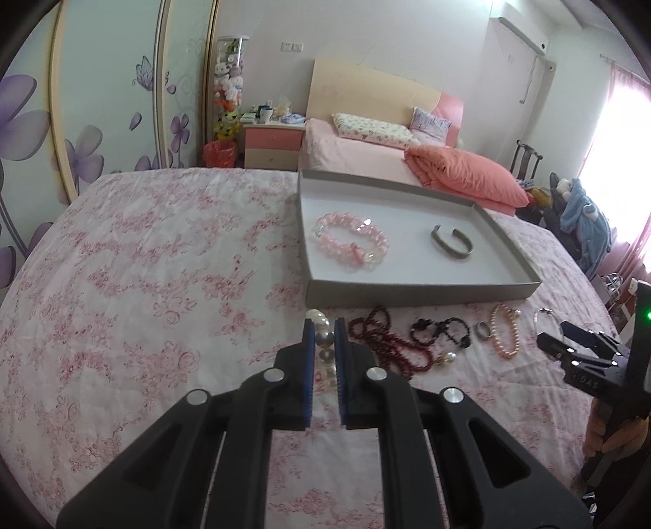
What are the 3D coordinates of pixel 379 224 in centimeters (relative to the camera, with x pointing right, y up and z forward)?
(7.2, 5.4, 32.1)

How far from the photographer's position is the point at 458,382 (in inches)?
6.93

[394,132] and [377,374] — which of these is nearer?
[377,374]

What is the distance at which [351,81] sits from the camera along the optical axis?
1670 millimetres

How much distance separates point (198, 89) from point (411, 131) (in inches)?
72.07

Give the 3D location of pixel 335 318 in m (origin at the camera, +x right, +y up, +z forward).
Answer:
(0.010, -0.044, 0.208)

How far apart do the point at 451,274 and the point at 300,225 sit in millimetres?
189

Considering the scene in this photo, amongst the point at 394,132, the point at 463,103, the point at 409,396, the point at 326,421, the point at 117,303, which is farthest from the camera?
the point at 463,103

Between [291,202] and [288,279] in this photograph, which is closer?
[288,279]

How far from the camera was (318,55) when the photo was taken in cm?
152.1

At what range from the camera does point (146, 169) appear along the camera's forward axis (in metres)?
1.030

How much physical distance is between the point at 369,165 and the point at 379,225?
1.147m

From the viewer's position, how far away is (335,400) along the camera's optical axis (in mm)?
156

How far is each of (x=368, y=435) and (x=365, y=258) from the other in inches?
6.74

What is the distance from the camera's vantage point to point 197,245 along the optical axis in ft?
0.786

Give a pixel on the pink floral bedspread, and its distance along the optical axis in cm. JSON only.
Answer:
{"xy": [162, 285], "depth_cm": 19.5}

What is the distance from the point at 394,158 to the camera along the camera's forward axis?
1.510 m

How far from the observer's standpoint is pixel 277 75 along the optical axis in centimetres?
160.9

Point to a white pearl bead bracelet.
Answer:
[325, 340]
